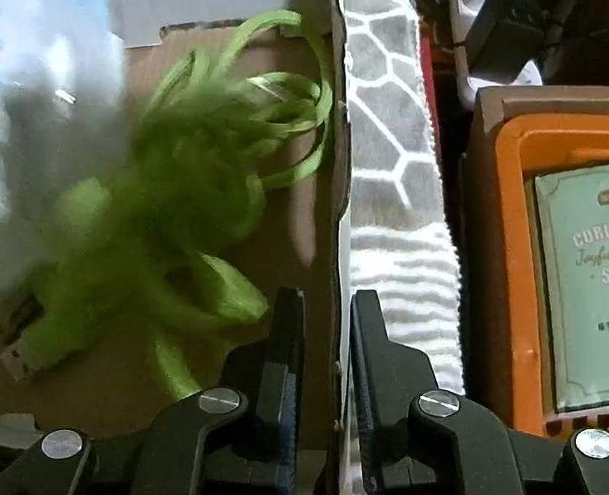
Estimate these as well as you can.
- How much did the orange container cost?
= I can't tell what the orange container cost from this photo.
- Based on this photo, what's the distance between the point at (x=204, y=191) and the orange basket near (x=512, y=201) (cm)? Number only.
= 15.4
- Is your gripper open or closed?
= My gripper is partly open, with a gap between its two black fingers.
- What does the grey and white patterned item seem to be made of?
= It seems to be made of soft, fuzzy fabric.
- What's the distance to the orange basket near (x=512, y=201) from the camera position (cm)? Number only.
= 23.8
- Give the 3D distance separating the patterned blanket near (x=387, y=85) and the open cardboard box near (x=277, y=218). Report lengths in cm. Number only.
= 7.6
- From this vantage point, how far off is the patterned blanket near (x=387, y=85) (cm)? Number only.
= 20.0
